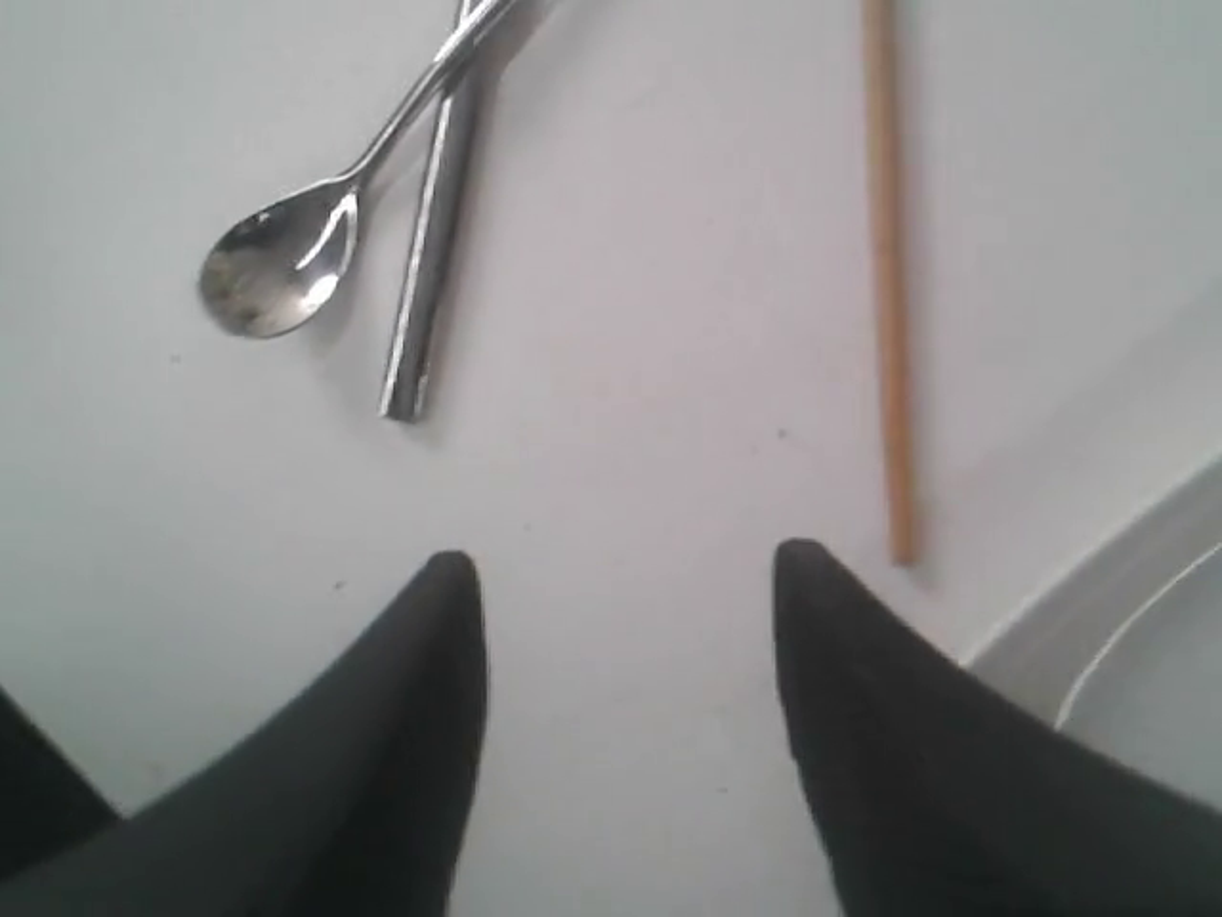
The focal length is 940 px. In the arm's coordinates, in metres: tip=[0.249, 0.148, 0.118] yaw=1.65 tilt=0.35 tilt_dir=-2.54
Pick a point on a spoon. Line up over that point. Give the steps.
Spoon: pixel (289, 260)
Spot straight below the gripper: (682, 515)
Gap right in the picture ≈ -0.103 m
Gap up in the picture ≈ 0.063 m
Picture right, in the arm's axes = (cos(yaw), sin(yaw)) = (cos(1.65), sin(1.65)) = (-0.079, 0.997)
Picture up, in the arm's axes = (-sin(yaw), cos(yaw)) = (-0.997, -0.079)
Move = gap right × picture right + gap up × picture up = -0.103 × (-0.079, 0.997) + 0.063 × (-0.997, -0.079) = (-0.055, -0.108) m
Target = tip + move = (0.249, 0.148) + (-0.055, -0.108) = (0.194, 0.040) m
Distance to move = √((-0.055)² + (-0.108)²) = 0.121 m
Lined up before the move (within 0.02 m)? 0.121 ≥ 0.02, so no
